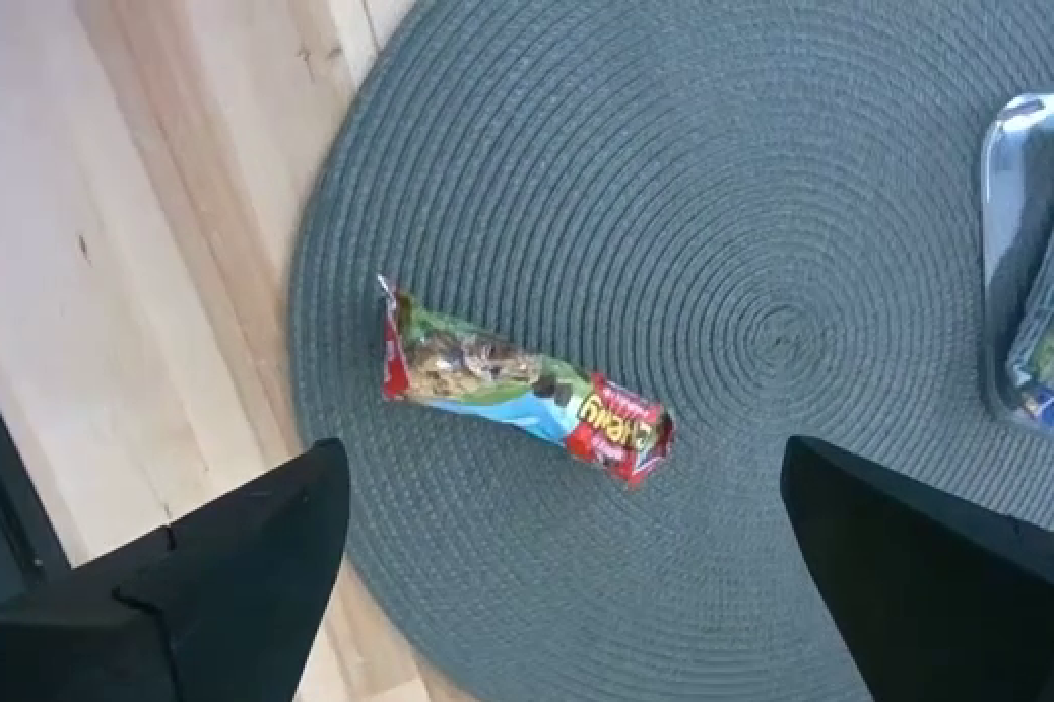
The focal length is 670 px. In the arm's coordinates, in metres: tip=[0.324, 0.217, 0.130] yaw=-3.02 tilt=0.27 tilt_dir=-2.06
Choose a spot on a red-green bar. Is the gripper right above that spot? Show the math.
Red-green bar: at (522, 382)
Spot straight below the gripper: (503, 375)
Gap right in the picture: about 0.007 m
Gap up in the picture: about -0.003 m
Picture right, in the arm's axes = (cos(yaw), sin(yaw)) = (cos(-3.02), sin(-3.02)) = (-0.993, -0.121)
Picture up, in the arm's axes = (-sin(yaw), cos(yaw)) = (0.121, -0.993)
Move = gap right * picture right + gap up * picture up = 0.007 * (-0.993, -0.121) + (-0.003) * (0.121, -0.993) = (-0.007, 0.002) m
Goal = tip + move = (0.324, 0.217) + (-0.007, 0.002) = (0.317, 0.219) m
Distance to move = sqrt((-0.007)^2 + 0.002^2) = 0.007 m
Lined up (within 0.02 m)? 0.007 < 0.02, so yes
